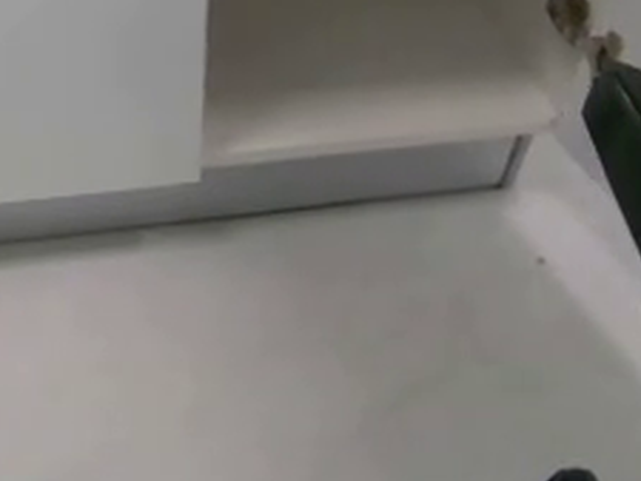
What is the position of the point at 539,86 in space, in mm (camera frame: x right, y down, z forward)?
(216, -157, 972)

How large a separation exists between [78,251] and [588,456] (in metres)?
0.49

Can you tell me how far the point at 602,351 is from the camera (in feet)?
3.04

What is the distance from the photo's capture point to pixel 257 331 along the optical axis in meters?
0.88

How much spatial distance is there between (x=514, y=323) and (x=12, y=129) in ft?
1.65

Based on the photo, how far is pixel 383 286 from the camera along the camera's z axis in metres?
0.94

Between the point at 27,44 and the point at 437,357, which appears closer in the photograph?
the point at 27,44

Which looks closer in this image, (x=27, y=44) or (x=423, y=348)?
(x=27, y=44)

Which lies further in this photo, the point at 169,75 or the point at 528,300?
the point at 528,300

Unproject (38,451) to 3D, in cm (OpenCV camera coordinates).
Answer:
(-23.6, 17.6, 76.8)

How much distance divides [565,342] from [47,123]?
20.47 inches

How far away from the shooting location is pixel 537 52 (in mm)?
963

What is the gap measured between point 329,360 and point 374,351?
0.04 m

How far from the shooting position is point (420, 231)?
99.0 cm

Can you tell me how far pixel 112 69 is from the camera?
0.75 m

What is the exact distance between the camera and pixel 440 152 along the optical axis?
3.272 feet

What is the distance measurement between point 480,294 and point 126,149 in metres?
0.38

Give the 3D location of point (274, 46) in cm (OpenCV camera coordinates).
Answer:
(-4.9, -20.3, 96.7)

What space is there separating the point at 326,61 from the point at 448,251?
23.1 cm

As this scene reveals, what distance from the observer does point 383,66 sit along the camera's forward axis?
3.183 feet

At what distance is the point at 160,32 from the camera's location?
2.406ft
